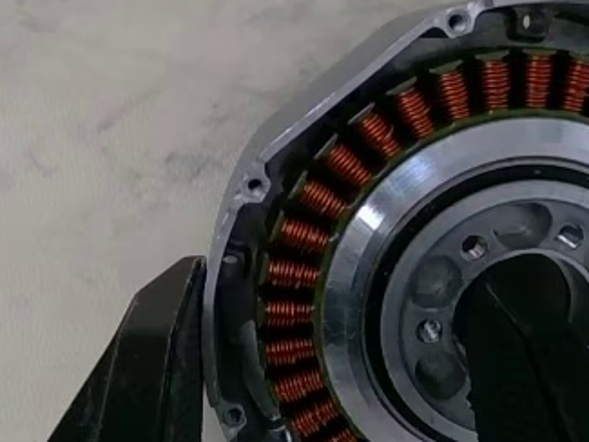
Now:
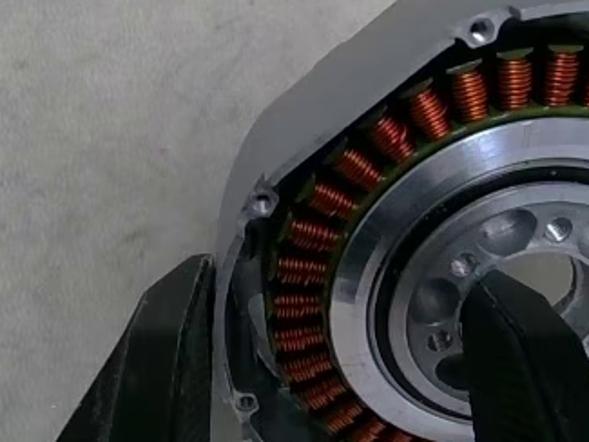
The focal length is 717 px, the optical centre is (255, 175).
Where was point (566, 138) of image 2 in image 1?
moved
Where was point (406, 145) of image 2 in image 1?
moved
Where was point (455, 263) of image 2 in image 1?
moved
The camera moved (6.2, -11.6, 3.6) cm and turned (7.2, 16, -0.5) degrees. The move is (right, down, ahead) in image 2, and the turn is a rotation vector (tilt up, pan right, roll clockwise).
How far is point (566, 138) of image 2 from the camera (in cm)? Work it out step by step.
In image 1: it moved, so can't triangulate
Depth by eye ≈ 8.3 cm
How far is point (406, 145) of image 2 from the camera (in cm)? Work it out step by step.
In image 1: it moved, so can't triangulate
Depth by eye ≈ 8.4 cm
